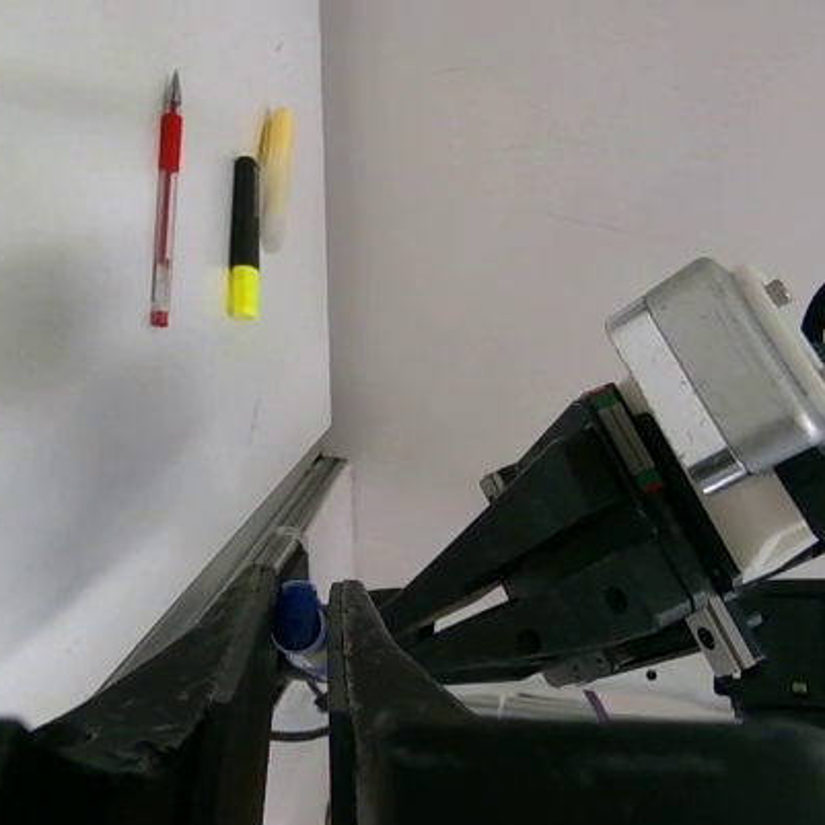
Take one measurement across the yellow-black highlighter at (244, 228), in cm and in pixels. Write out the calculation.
Physical size ≈ 10.5 cm
Edge pixels: (244, 157), (244, 317)
Apparent size = 317 - 157 = 160 px
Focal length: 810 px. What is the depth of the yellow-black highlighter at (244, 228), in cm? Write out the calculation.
Distance = focal length * physical size / apparent size = 810 * 10.5 / 160 = 53.2 cm
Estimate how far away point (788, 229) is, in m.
0.711
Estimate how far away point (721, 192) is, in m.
0.714
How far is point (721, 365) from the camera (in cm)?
15.2
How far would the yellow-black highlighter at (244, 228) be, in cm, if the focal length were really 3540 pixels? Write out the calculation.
Distance = focal length * physical size / apparent size = 3540 * 10.5 / 160 = 232.3 cm
